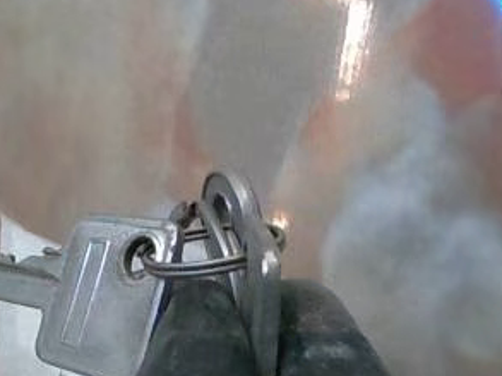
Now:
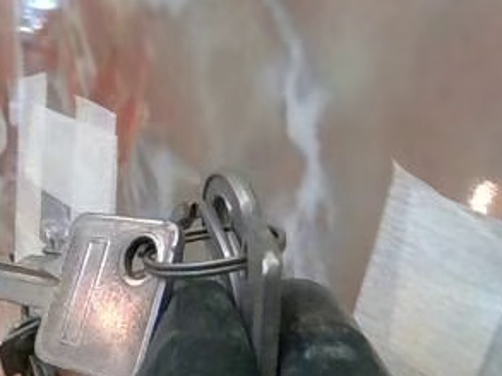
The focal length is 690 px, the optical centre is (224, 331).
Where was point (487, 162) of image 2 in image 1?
[45, 206]
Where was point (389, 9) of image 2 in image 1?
out of view
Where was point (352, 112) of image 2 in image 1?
out of view
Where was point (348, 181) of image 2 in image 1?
out of view
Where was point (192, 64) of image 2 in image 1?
out of view
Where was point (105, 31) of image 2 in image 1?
out of view
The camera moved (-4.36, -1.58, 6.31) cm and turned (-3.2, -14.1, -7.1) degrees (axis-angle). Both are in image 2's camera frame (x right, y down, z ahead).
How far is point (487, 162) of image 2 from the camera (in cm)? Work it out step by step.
Same point in image 1: (45, 206)
Lens distortion: small
Without the rotation = (45, 206) rotated by (3.2, 14.1, 7.1) degrees = (236, 159)
Shift in x = 236 - 487 = -251 px
Pixels from centre = 236 - 224 = 12 px
Depth = (focal length × move right - pixels from centre × move ahead) / shift = (690 × (-4.36) - 12 × 6.31) / (-251) = (-3008.4 - 75.72) / (-251) = -3084.12 / (-251) = 12.3 cm
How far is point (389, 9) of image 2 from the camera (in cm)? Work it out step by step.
Same point in image 1: out of view, so can't triangulate
Depth by eye ≈ 13.5 cm
